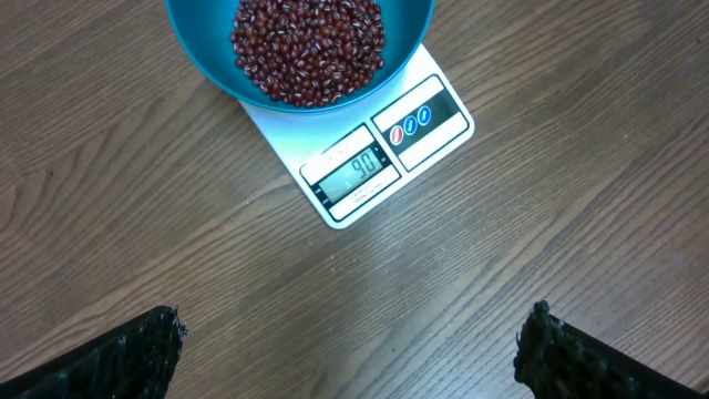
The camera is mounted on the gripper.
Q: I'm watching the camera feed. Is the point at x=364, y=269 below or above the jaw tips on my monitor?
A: above
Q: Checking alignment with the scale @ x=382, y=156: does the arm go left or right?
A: right
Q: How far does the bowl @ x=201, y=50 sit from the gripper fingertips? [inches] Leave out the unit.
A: 8.5
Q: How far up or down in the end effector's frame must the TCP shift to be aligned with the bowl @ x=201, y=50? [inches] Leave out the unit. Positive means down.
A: -2.3
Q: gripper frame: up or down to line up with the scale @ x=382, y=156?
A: down
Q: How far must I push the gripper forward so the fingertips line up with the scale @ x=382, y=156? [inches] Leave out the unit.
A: 8.5
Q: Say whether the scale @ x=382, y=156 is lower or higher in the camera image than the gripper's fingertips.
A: higher
